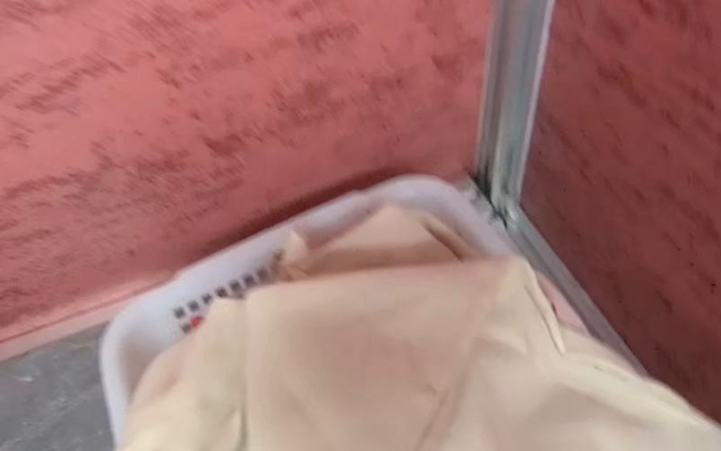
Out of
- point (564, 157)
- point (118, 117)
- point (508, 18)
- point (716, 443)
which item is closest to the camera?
point (716, 443)

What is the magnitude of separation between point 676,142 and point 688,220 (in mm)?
50

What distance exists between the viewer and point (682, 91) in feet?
1.304

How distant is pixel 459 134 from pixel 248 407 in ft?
1.163

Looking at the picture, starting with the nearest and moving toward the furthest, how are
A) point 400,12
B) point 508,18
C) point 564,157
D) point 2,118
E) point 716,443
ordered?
point 716,443 < point 2,118 < point 400,12 < point 508,18 < point 564,157

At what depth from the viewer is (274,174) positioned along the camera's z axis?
0.511 metres

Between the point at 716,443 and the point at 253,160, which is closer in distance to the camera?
the point at 716,443

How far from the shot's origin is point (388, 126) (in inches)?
20.61

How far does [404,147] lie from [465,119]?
0.059 m

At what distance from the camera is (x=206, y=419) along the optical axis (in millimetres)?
287

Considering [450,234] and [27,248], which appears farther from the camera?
[27,248]

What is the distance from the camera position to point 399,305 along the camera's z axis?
30.3 cm

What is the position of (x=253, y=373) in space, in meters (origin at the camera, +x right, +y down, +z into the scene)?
(-0.052, 0.065, 0.281)

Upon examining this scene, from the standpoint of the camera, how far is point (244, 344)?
0.970ft

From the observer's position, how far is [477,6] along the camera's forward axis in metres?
0.478

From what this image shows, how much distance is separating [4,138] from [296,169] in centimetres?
22.6

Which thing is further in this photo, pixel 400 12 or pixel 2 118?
pixel 400 12

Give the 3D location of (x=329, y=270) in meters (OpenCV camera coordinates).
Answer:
(-0.021, 0.025, 0.362)

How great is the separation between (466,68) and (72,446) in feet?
1.379

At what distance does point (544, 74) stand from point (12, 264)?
1.522 ft

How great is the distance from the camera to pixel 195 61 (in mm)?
413

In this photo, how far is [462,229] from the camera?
414mm

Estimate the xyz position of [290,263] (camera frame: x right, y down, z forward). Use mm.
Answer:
(-45, 22, 369)
